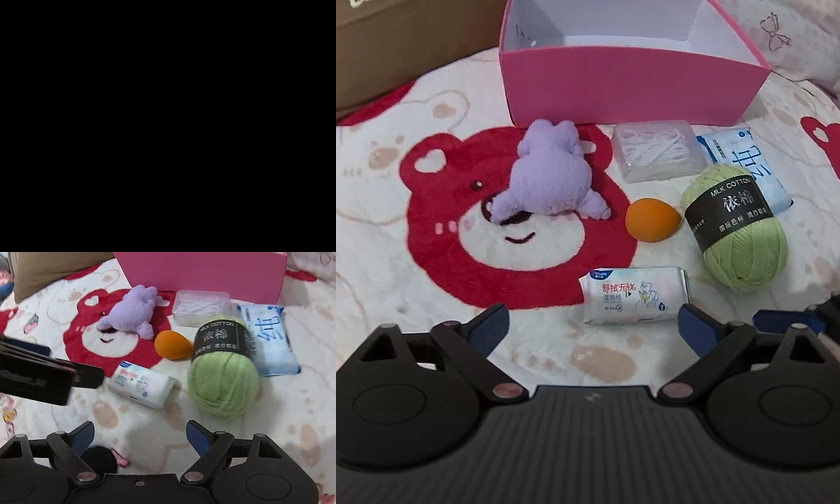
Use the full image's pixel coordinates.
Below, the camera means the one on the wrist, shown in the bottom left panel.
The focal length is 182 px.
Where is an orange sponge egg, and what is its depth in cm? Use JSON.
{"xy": [172, 345], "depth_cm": 24.9}
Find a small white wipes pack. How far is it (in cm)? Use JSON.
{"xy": [141, 385], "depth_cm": 23.9}
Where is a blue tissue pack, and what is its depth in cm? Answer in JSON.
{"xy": [268, 340], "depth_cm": 20.4}
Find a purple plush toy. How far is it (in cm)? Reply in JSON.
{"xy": [132, 311], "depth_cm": 29.0}
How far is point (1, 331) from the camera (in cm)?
52.8
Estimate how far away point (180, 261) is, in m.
0.242
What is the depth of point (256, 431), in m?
0.176
